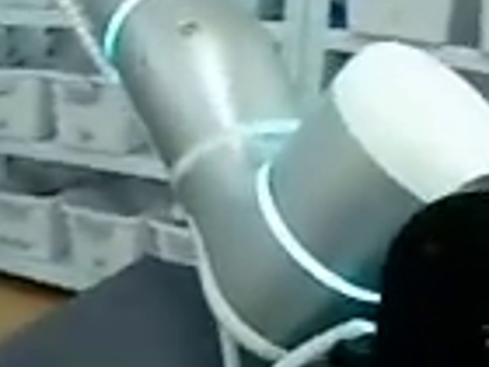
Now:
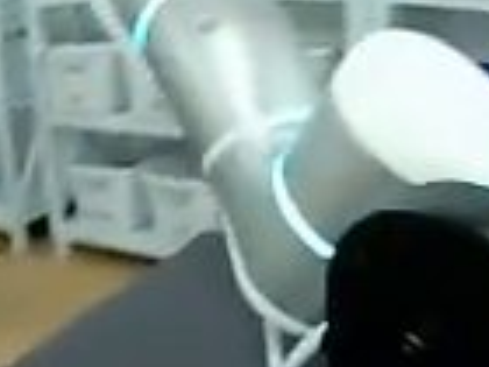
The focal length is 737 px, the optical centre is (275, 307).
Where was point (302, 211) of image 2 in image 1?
[288, 222]
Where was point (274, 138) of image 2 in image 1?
[254, 147]
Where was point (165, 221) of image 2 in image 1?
[84, 255]
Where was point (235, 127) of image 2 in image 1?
[213, 135]
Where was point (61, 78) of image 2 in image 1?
out of view
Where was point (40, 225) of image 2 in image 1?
out of view
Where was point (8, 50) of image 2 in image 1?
out of view
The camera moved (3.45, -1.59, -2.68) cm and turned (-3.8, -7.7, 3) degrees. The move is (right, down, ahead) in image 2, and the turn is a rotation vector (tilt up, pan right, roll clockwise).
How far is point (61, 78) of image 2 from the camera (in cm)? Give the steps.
Match in image 1: out of view, so can't triangulate
Estimated depth ~ 216.6 cm
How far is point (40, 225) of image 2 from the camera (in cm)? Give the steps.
Match in image 1: out of view, so can't triangulate
Estimated depth ~ 260.4 cm
